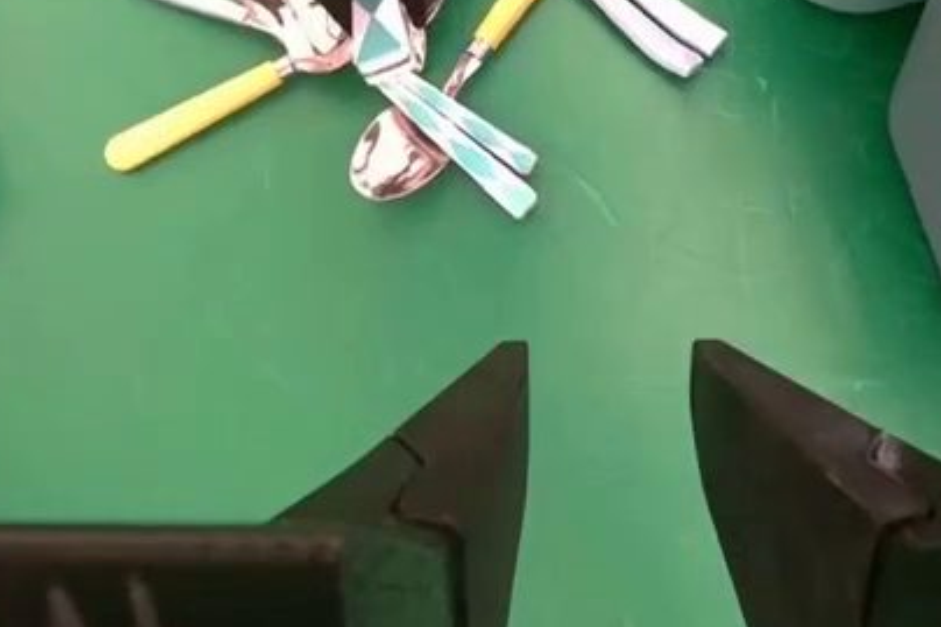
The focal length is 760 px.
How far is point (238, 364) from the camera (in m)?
0.345
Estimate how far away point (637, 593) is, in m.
0.303
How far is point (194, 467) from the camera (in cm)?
33.5
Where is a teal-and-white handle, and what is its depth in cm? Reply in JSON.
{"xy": [513, 192], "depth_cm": 34.1}
